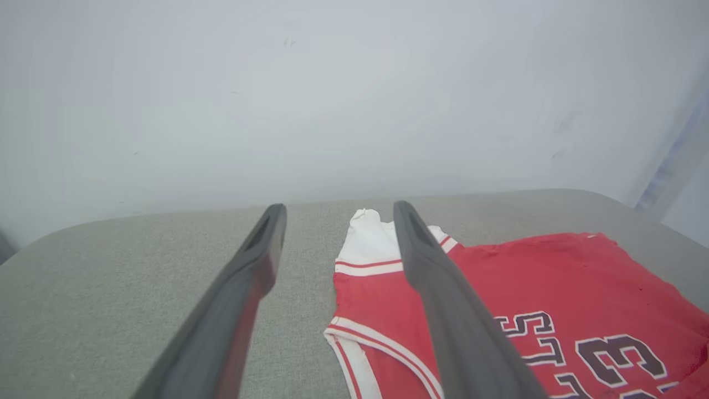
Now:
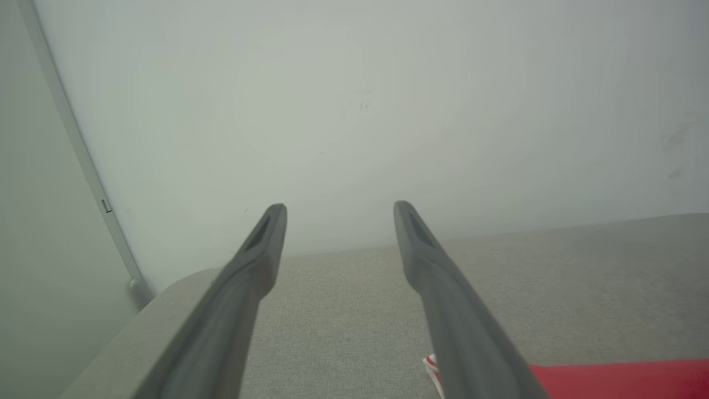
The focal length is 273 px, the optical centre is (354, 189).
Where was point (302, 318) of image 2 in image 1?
[198, 285]
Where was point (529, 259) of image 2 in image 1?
[436, 222]
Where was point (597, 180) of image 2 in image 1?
[500, 153]
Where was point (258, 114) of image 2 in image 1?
[149, 31]
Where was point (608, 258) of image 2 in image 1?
[500, 224]
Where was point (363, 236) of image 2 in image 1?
[279, 191]
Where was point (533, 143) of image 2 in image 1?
[453, 111]
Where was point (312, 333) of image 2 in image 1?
hidden
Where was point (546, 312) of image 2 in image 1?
hidden
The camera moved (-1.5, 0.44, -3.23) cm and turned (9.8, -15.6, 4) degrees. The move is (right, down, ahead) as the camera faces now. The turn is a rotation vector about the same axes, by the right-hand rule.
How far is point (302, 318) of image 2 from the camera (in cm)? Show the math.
Match in image 1: (198, 285)
Lens distortion: small
Without the rotation = (198, 285) rotated by (-9.8, 15.6, -4) degrees = (286, 336)
Shift in y = 336 − 318 = 18 px
Pixels from centre = 336 − 189 = 147 px
Depth = (focal length × move down − pixels from centre × move ahead) / shift = (273 × 0.44 − 147 × (-3.23)) / 18 = (120.12 − (-474.81)) / 18 = 594.93 / 18 = 33.1 cm
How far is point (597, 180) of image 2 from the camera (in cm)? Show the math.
Match in image 1: (500, 153)
Lens distortion: too large to triangulate
Estimated depth ≈ 63.5 cm
